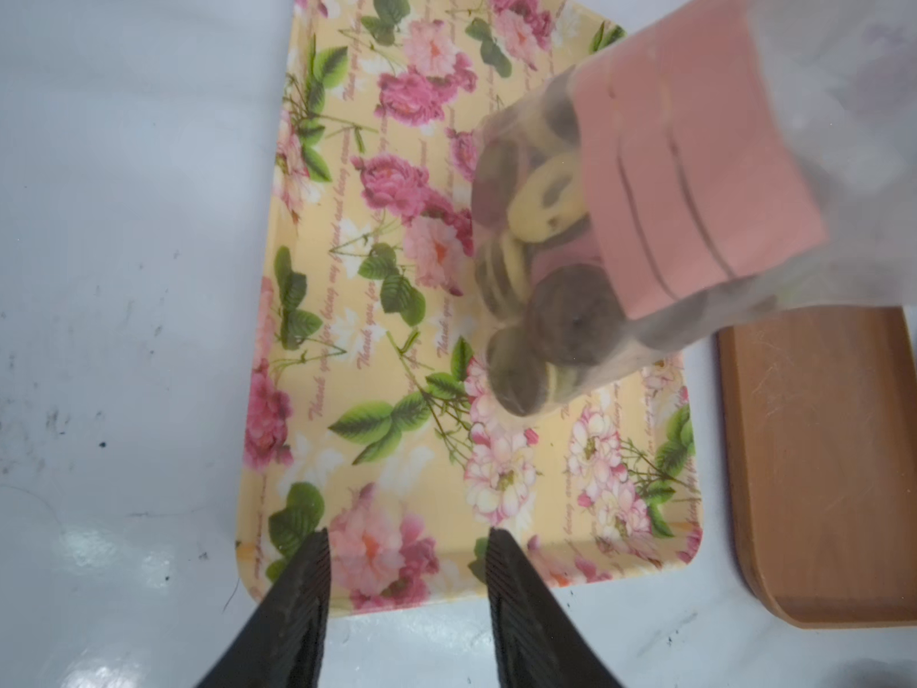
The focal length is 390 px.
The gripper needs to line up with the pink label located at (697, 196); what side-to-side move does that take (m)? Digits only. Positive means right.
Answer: 0.068
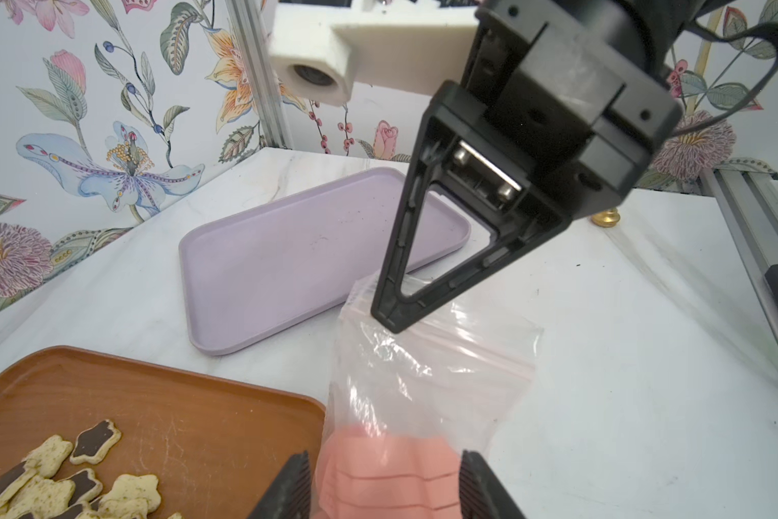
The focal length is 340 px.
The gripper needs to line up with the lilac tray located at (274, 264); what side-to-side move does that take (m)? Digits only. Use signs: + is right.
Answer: -0.126
